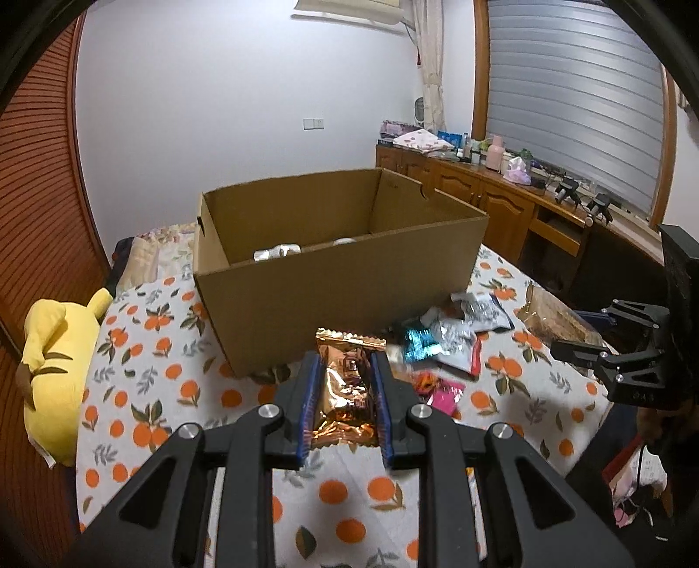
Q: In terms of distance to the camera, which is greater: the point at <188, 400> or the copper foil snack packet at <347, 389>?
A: The point at <188, 400>
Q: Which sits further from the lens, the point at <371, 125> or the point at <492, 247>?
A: The point at <371, 125>
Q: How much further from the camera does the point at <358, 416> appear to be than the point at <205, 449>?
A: 39 mm
